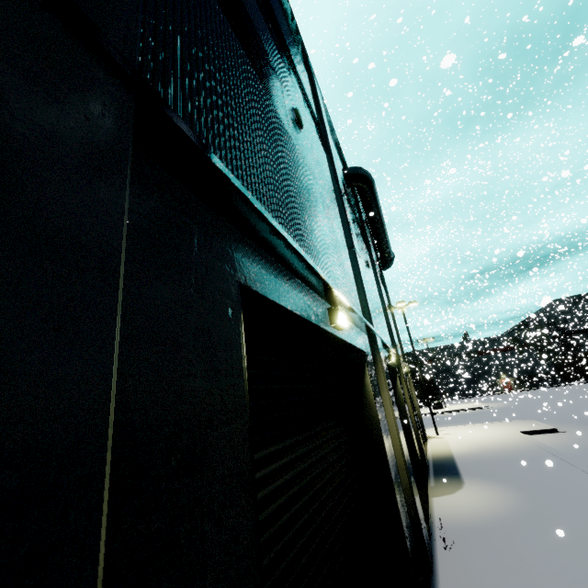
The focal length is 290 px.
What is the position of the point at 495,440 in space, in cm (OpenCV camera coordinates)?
(1145, 832, 1669)

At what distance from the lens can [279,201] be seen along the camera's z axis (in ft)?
11.7

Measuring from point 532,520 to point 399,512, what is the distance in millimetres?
4662

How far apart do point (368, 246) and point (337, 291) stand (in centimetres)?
1343

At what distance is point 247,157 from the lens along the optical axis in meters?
2.96

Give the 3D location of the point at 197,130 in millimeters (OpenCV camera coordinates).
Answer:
(-705, -1198, 2160)

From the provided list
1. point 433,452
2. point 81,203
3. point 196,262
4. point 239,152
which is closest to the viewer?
point 81,203

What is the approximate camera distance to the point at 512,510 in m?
7.99

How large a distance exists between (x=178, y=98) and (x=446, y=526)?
10.4m

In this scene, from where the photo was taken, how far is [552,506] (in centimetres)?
786

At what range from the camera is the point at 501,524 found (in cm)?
734

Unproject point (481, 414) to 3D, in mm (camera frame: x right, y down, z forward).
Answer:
(19701, 12668, 30828)

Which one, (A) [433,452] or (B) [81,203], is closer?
(B) [81,203]

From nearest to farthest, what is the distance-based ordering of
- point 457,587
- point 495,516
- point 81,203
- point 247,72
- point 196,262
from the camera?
point 81,203 → point 196,262 → point 247,72 → point 457,587 → point 495,516

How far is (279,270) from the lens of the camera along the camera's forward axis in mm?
2965

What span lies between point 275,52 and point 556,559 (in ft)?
37.5

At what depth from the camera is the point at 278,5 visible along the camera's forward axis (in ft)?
28.1

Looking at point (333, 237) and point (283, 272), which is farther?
point (333, 237)

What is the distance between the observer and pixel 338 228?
7.87 metres

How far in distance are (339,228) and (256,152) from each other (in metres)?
5.06

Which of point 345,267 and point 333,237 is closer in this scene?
point 333,237

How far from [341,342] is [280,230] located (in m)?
3.03

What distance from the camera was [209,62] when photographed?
2.68 metres
